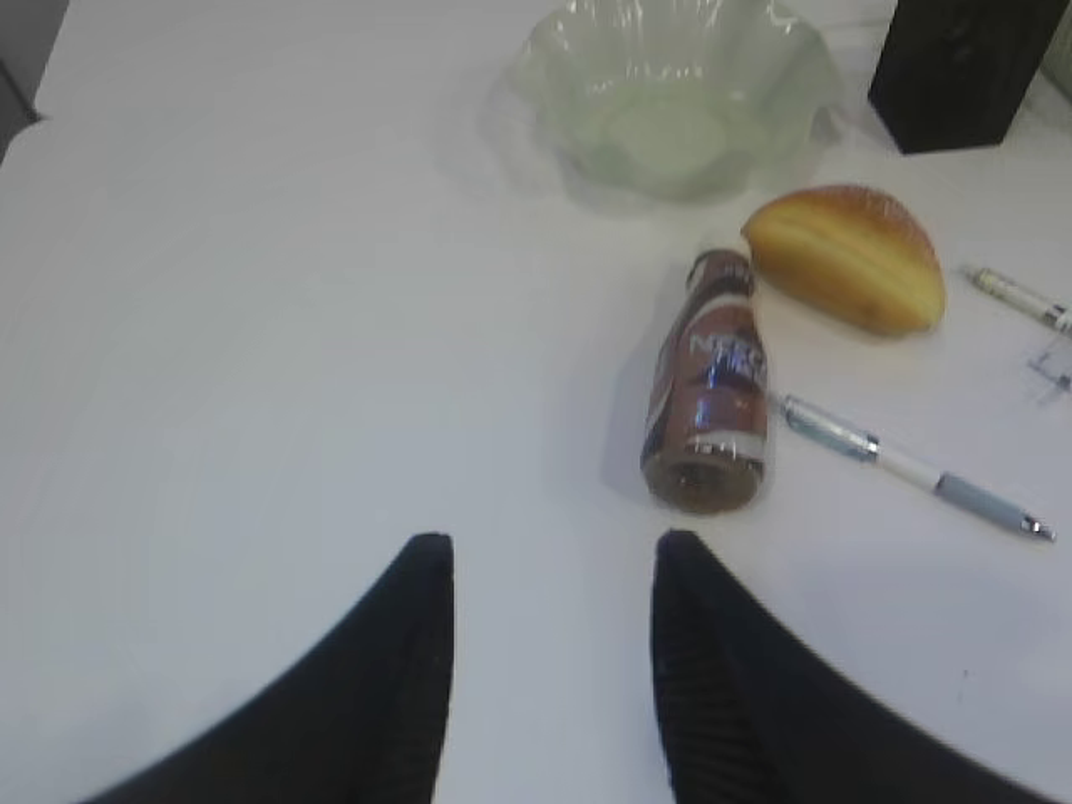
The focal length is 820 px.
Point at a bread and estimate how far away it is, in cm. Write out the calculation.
Position in the image: (843, 247)
Opposite edges: (762, 208), (945, 295)
Span in pixels = sqrt((945 - 762)^2 + (295 - 208)^2) = 203 px
Real span: about 10.8 cm
Depth = focal length * real span / span in pixels = 820 * 10.8 / 203 = 43.6 cm
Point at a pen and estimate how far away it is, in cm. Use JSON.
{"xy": [809, 419], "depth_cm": 43.7}
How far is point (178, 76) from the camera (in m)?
0.662
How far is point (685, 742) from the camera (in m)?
0.098
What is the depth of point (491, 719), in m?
0.357
